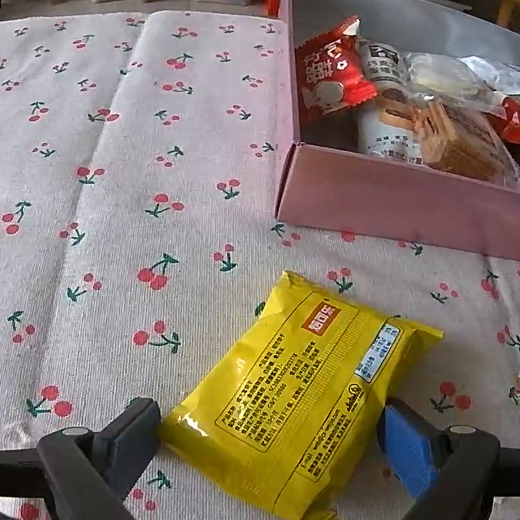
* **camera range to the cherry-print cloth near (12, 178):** 201 mm
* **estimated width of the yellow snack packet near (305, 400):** 50 mm
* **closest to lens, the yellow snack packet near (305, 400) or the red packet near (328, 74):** the yellow snack packet
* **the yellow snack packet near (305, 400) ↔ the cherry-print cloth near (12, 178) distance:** 169 mm
